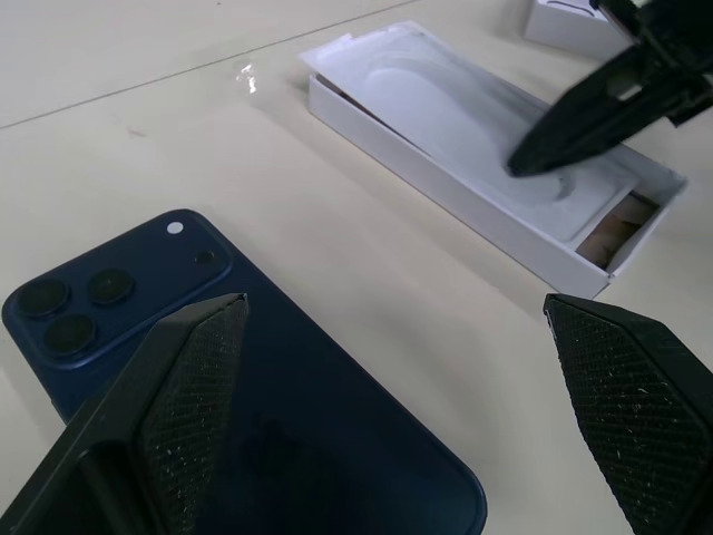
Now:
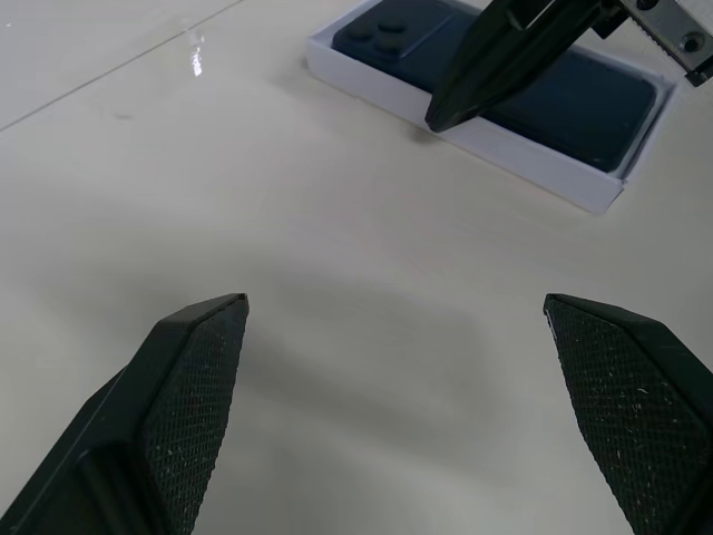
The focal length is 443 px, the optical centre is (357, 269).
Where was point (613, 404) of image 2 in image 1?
on the gripper
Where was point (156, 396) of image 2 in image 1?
on the gripper
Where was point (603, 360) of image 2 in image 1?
on the gripper
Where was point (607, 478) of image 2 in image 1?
on the gripper
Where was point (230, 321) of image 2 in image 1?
on the gripper
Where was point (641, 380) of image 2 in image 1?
on the gripper
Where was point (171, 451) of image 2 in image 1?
on the gripper
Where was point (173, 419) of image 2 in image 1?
on the gripper
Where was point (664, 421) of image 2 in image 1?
on the gripper
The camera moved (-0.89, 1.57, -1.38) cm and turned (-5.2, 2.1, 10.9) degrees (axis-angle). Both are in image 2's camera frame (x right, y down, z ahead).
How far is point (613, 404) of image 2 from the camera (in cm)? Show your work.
In image 1: it moves with the camera, so can't triangulate
Depth by eye ≈ 7.6 cm
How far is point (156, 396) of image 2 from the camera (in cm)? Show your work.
In image 1: it moves with the camera, so can't triangulate
Depth by eye ≈ 6.1 cm
